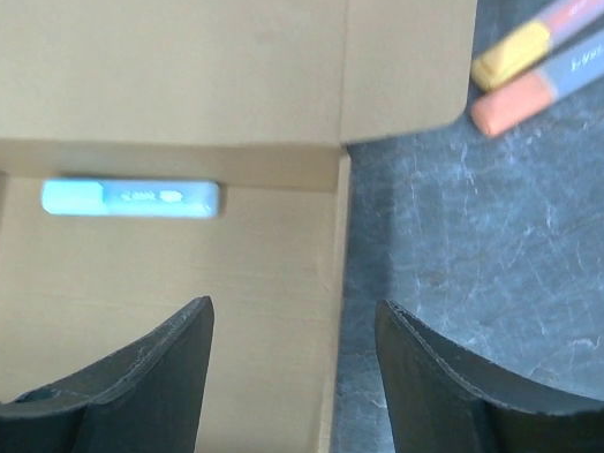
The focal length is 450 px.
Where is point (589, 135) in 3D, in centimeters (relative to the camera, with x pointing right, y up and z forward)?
(17.0, 5.4, 26.7)

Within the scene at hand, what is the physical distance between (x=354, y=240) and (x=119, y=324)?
0.519ft

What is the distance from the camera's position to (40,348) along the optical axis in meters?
0.288

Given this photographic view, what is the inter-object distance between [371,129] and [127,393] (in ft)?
0.541

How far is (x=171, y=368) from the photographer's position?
0.327ft

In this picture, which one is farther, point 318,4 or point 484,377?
point 318,4

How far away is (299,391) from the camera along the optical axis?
26.4cm

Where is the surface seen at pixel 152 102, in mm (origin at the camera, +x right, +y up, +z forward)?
(-77, 64, 233)

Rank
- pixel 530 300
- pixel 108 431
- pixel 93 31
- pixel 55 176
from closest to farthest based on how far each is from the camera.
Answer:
pixel 108 431, pixel 93 31, pixel 530 300, pixel 55 176

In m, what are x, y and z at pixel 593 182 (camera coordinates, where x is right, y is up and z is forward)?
(0.170, 0.025, 0.263)

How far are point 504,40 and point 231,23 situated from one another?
16.5 cm

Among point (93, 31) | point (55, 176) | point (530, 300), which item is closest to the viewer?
point (93, 31)

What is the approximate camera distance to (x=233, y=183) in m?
0.287

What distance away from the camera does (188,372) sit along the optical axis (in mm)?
115

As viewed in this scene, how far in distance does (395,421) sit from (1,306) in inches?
11.41

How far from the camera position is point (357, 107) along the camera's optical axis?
0.690 feet

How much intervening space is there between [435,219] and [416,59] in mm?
103

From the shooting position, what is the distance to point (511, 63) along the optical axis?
0.266 meters

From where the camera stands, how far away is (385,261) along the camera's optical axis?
27.1cm

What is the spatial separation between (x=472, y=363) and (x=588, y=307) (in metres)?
0.207

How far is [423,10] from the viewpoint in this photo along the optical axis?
199 millimetres

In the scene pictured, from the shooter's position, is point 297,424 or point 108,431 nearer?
point 108,431

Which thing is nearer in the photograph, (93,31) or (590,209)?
(93,31)
